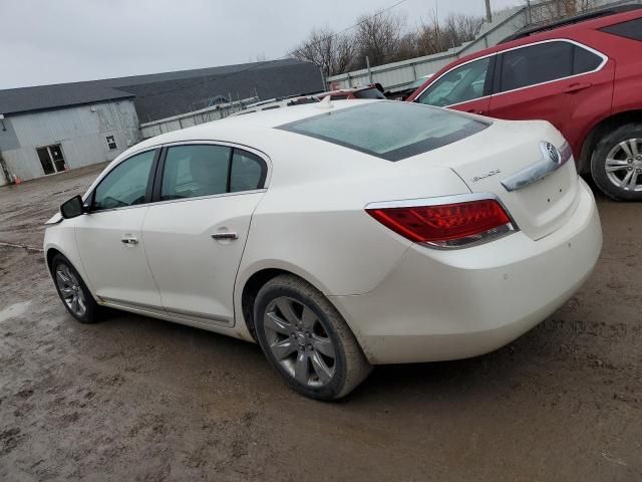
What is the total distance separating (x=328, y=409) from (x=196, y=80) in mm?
53017

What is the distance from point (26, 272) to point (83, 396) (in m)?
4.83

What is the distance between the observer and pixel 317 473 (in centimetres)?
257

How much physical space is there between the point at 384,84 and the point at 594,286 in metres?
23.6

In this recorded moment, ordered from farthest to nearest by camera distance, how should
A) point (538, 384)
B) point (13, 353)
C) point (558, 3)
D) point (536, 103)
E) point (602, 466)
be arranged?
point (558, 3) → point (536, 103) → point (13, 353) → point (538, 384) → point (602, 466)

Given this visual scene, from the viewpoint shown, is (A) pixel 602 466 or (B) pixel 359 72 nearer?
(A) pixel 602 466

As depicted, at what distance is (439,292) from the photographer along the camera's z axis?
2406 millimetres

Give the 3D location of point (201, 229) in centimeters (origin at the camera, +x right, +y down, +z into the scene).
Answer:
(-70, -7, 328)

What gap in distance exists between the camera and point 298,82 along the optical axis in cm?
5497

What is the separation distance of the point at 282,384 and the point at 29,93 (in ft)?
151

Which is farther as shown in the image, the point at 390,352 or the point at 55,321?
the point at 55,321

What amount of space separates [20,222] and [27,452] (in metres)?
13.0

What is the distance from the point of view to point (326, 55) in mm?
62719

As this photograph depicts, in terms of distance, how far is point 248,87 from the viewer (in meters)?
52.1

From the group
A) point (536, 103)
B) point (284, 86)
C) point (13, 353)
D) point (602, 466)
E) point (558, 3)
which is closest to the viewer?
point (602, 466)

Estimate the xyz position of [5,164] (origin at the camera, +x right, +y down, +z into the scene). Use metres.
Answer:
(-20.63, -5.02, 36.56)

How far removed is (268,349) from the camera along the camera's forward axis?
3.20 metres

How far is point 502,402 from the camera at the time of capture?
281 cm

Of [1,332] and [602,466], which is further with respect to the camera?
[1,332]

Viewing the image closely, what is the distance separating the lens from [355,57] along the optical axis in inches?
2424

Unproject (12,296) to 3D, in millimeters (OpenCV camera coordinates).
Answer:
(-3661, 661, 6637)

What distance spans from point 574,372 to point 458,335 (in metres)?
0.90

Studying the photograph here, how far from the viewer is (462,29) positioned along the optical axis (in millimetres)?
62531
